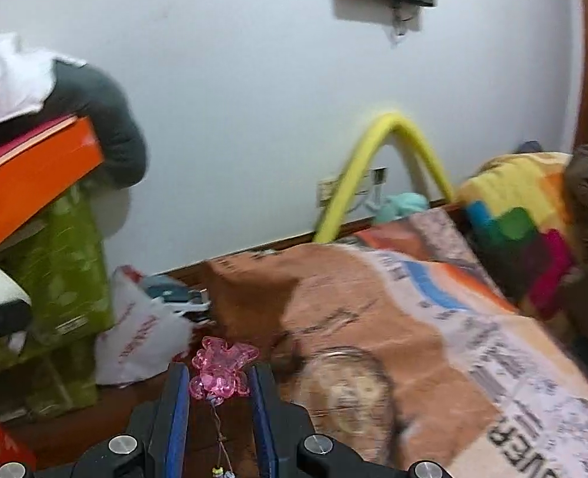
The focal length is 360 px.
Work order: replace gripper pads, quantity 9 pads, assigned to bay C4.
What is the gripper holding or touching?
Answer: A shiny pink translucent object, seemingly between its fingers
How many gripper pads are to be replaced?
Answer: The work order calls for 9 pads.
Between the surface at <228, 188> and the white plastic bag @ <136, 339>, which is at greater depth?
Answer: the surface at <228, 188>
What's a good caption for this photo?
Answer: A gripper reaches into a cluttered room with a printed brown cover and a yellow arched tube by a pale wall.
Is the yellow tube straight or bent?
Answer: Bent into an arch
